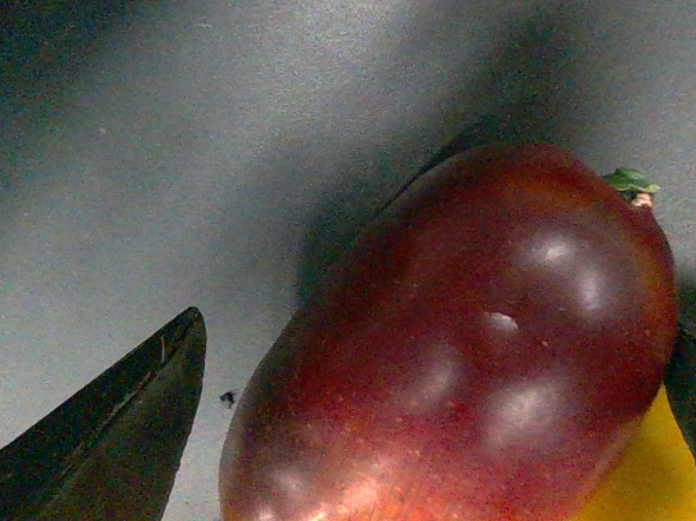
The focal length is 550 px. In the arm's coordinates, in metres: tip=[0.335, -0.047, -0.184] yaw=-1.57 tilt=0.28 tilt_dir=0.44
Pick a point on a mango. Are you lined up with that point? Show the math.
Mango: pixel (469, 369)
Where the gripper would land: (429, 331)
Error right in the picture ≈ 0.006 m
Error up in the picture ≈ 0.004 m
Picture right, in the arm's axes = (cos(yaw), sin(yaw)) = (cos(-1.57), sin(-1.57)) = (0.001, -1.000)
Picture up, in the arm's axes = (-sin(yaw), cos(yaw)) = (1.000, 0.001)
Move = error right × picture right + error up × picture up = 0.006 × (0.001, -1.000) + 0.004 × (1.000, 0.001) = (0.004, -0.006) m
Target = tip + move = (0.335, -0.047) + (0.004, -0.006) = (0.339, -0.053) m
Length of the move = √(0.004² + (-0.006)²) = 0.007 m
Lined up (within 0.02 m)? 0.007 < 0.02, so yes
